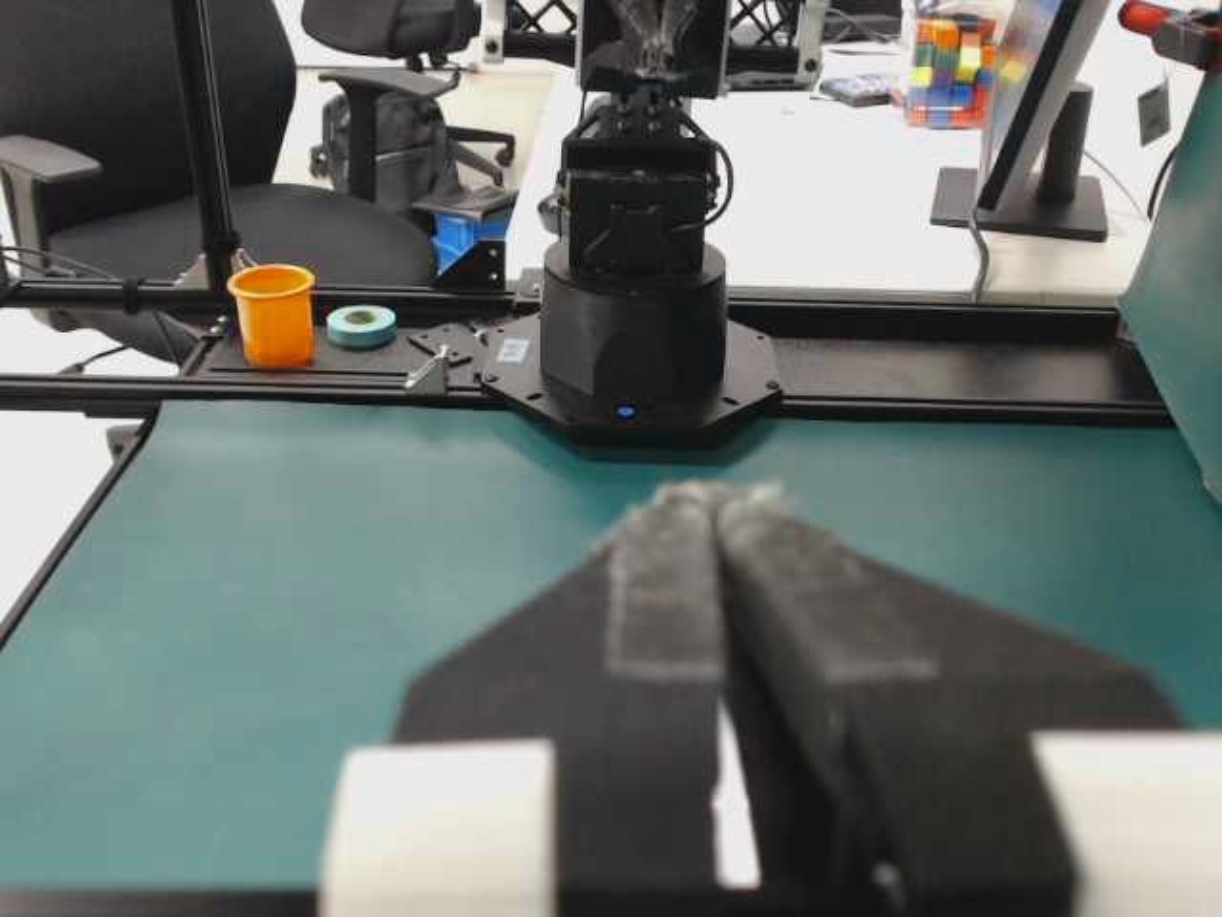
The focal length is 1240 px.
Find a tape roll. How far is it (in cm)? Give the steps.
Location: (358, 325)
Endpoints: (325, 328), (396, 328)
Apparent span = 396 − 325 = 71 px
True span ≈ 5.0 cm
Depth = focal length × true span / apparent span = 1240 × 5.0 / 71 = 87.3 cm
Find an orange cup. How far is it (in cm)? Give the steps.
Location: (270, 310)
Endpoints: (238, 317), (314, 315)
Apparent span = √((314 − 238)² + (317 − 315)²) = 76 px
True span ≈ 5.0 cm
Depth = focal length × true span / apparent span = 1240 × 5.0 / 76 = 81.6 cm
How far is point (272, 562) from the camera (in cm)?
64.9
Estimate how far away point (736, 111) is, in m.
1.489
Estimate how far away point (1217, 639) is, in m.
0.616
